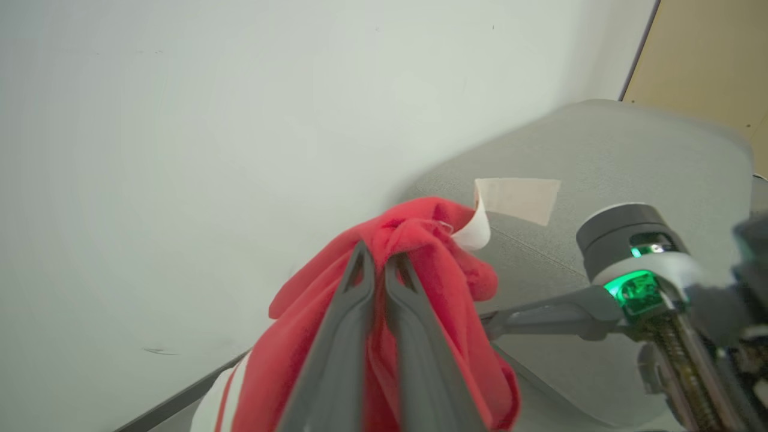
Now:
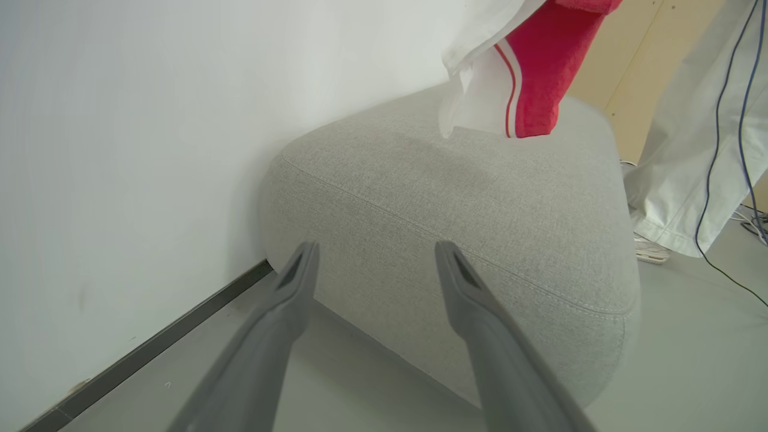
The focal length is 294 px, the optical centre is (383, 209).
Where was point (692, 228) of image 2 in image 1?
out of view
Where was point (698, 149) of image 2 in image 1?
out of view
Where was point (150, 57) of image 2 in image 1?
[346, 129]
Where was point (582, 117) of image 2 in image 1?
[704, 144]
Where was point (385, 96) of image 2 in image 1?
[495, 132]
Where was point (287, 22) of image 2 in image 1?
[423, 93]
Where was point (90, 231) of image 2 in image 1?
[303, 233]
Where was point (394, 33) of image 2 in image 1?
[504, 81]
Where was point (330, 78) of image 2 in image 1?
[450, 125]
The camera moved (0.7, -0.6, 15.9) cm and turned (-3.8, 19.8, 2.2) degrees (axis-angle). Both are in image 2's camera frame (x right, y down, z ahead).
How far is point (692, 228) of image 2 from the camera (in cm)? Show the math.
In image 1: out of view, so can't triangulate
Depth by eye ~ 76.7 cm
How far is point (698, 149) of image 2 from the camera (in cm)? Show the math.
In image 1: out of view, so can't triangulate
Depth by eye ~ 72.3 cm
